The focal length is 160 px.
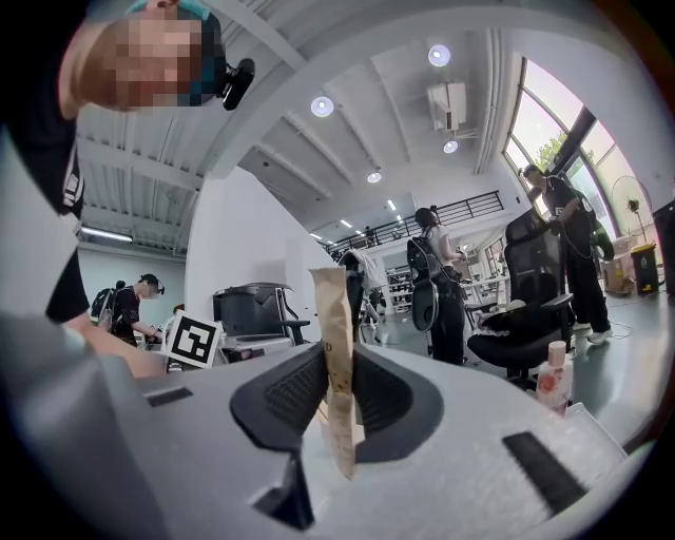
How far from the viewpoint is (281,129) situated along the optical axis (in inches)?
147.24

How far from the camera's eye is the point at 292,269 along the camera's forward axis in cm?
228.0

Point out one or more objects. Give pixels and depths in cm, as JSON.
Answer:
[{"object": "paper-wrapped toothbrush", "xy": [334, 317], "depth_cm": 9.6}]

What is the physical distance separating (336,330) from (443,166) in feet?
22.927

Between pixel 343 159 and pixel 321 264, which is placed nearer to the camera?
pixel 321 264

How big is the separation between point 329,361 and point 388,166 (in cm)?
706.6

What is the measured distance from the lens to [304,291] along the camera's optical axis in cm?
223.8

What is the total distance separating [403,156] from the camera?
5076 mm

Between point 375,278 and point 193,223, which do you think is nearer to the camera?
point 375,278

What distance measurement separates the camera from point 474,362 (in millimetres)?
1101

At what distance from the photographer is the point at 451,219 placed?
444.7 centimetres

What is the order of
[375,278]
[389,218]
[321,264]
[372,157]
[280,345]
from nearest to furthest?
[280,345] → [375,278] → [321,264] → [372,157] → [389,218]

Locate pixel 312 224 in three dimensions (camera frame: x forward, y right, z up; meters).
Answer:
(7.700, -1.302, 2.028)

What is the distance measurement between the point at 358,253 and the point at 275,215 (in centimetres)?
269.5

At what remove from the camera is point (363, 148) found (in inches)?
192.25

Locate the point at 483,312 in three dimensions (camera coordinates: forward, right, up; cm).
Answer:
(82.7, 97.6, -32.4)

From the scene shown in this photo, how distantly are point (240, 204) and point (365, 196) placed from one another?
519.0 cm

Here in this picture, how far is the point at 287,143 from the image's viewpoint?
4275mm
